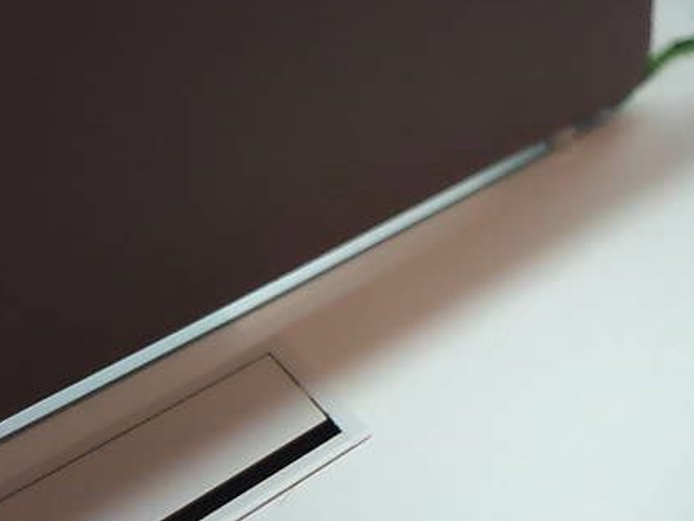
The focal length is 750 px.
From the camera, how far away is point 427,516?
1.229ft

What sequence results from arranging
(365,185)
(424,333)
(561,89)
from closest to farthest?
(424,333), (365,185), (561,89)

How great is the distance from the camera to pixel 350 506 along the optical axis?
0.389 m

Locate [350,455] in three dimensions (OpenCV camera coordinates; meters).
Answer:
(0.002, 0.110, 0.416)

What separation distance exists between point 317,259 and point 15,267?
0.706 ft

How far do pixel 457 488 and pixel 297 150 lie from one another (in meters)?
0.232

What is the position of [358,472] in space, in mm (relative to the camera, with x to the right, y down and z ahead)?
(6, 116, 406)

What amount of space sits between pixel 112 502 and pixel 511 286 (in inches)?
11.12

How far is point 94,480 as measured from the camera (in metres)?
0.437

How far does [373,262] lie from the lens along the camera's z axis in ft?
1.826

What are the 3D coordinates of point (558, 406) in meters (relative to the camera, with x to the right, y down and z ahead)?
(0.121, 0.083, 0.416)

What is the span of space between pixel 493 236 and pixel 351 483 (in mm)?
235

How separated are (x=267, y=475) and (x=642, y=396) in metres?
0.216

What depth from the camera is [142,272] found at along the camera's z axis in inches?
18.25

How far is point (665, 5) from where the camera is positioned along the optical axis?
0.849 meters

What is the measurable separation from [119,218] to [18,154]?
0.064m

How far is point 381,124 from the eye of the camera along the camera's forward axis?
1.677ft

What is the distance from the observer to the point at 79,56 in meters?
0.390

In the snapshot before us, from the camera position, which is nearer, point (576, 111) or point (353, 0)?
point (353, 0)

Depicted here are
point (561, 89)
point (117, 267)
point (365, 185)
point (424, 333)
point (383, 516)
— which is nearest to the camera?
point (383, 516)

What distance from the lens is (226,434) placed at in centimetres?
44.7

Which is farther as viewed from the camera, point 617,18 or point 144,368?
point 617,18

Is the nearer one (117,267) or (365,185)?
(117,267)
